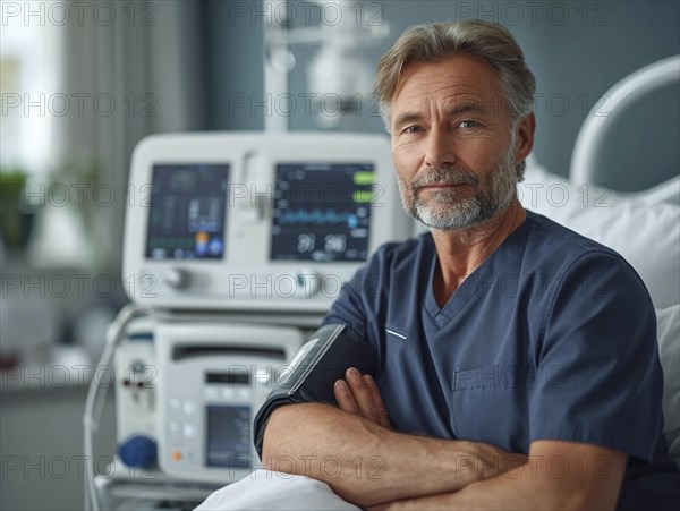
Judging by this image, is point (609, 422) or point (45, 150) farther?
point (45, 150)

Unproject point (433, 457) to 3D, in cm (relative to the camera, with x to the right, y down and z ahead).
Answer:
(13, 27, 124)

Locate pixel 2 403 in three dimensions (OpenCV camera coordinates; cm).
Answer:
(-89, 39, 242)

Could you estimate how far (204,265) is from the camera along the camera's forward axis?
200 centimetres

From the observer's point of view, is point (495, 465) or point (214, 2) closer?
point (495, 465)

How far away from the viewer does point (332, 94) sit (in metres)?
2.52

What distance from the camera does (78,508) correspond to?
8.18 feet

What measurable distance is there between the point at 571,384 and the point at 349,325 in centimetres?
46

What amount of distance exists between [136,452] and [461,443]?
99 centimetres

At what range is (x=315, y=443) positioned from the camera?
132 centimetres

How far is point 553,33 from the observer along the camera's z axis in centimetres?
218

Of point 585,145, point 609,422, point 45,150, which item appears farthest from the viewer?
point 45,150

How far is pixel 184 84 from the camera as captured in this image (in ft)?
9.97

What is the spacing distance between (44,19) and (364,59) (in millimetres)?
1009

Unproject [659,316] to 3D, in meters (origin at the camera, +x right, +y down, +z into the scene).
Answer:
(0.51, 0.10, 1.47)

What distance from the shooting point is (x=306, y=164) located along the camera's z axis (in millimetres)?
1984

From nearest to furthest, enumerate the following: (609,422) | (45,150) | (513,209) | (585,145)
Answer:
(609,422)
(513,209)
(585,145)
(45,150)

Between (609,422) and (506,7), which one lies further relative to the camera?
(506,7)

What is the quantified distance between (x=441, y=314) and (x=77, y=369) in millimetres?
1540

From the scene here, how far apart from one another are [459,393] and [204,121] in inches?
79.2

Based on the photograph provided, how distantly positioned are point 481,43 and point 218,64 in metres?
1.85

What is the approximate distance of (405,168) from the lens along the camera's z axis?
1472 mm

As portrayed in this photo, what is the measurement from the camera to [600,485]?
113cm
